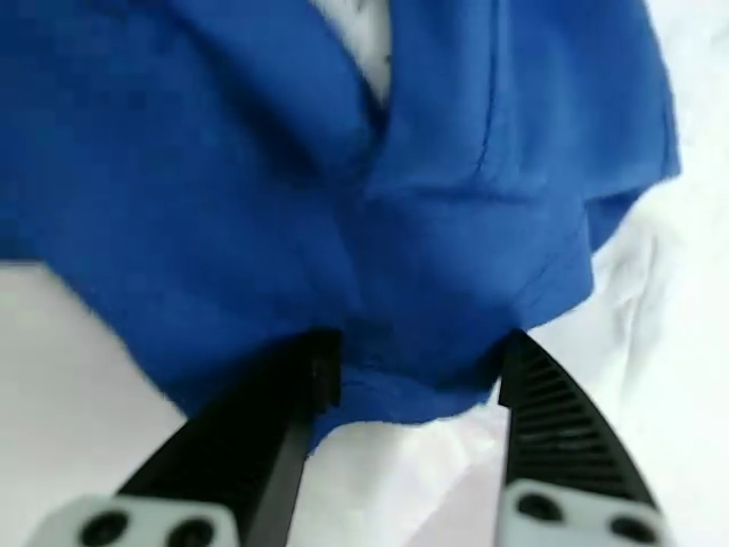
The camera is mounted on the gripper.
**Question:** Need depth of point <90, 479> from the camera. (in centimetres) Number only.
**Answer:** 15.8

**Question:** Tell me how far into the scene point <611, 203> sits, measured from the camera. (in centimetres) Number only.
**Answer:** 11.5

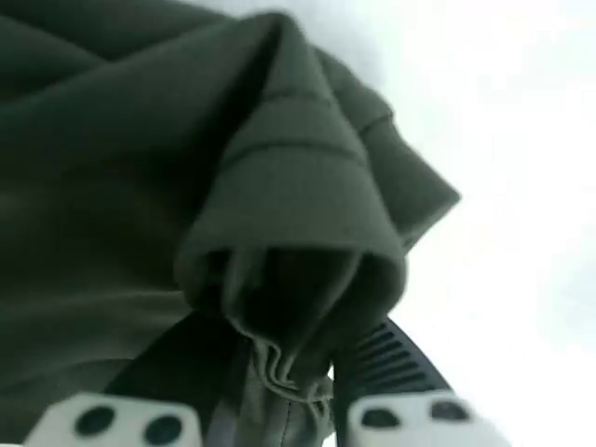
**Question:** Need depth of point <401, 391> from the camera. (in centimetres) Number only.
**Answer:** 8.4

**Question:** Tell me how far into the scene point <41, 431> sits, measured from the camera. (in centimetres) Number only.
**Answer:** 6.8

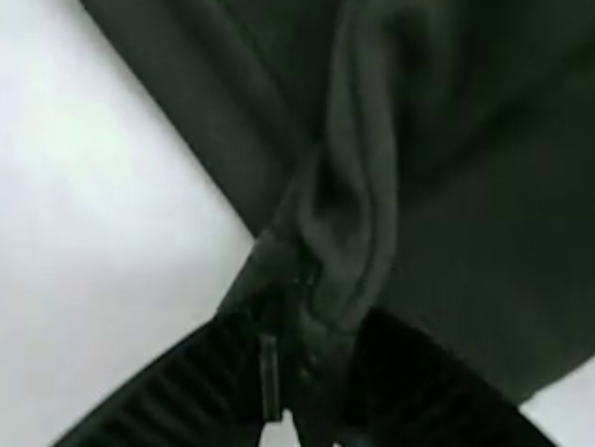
**Question:** Need depth of point <55, 0> from the camera. (in centimetres) Number only.
**Answer:** 12.6

**Question:** Tell me how far into the scene point <494, 378> sits, measured from the camera. (in centimetres) Number only.
**Answer:** 13.1

